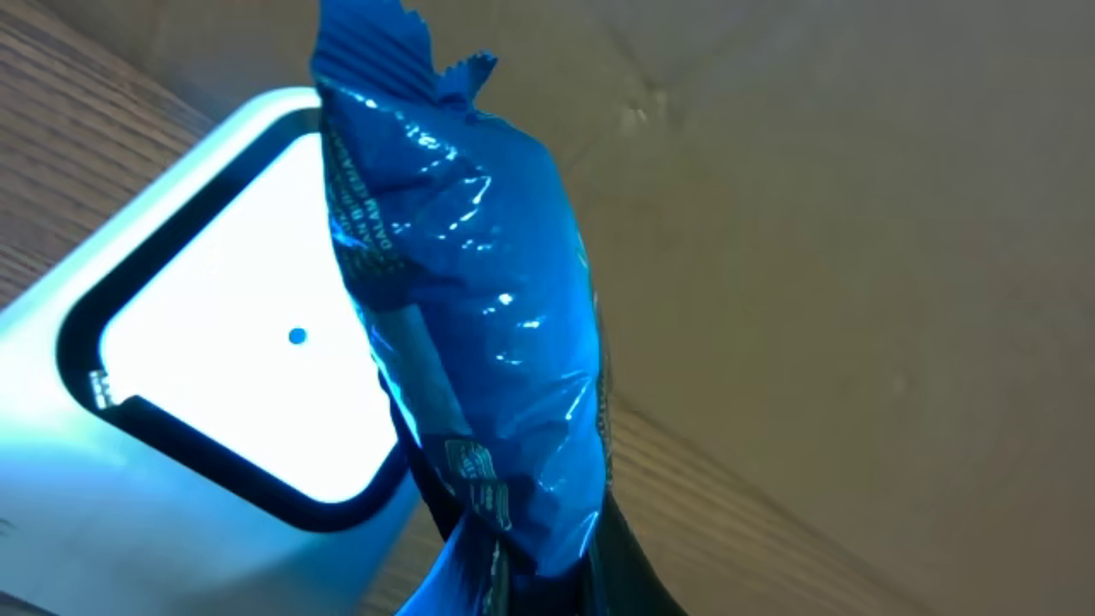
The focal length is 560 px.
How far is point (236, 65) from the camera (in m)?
0.212
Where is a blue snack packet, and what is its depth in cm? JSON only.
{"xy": [454, 228], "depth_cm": 6.6}
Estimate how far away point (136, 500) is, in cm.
10.4
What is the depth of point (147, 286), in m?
0.111
